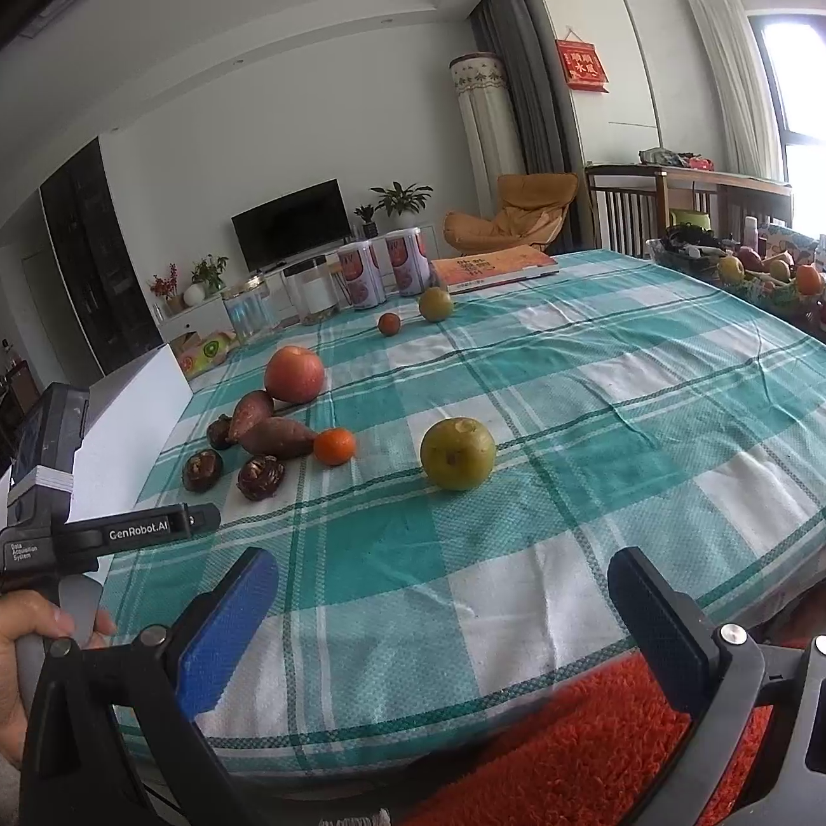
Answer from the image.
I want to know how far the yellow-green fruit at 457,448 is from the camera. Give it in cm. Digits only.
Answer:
24.1
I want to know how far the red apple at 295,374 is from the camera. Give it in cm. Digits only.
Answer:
38.5
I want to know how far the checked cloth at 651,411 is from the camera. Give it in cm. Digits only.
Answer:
28.3
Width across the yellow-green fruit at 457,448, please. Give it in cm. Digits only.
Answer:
4.8
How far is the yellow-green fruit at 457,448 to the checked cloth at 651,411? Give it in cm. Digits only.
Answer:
16.7
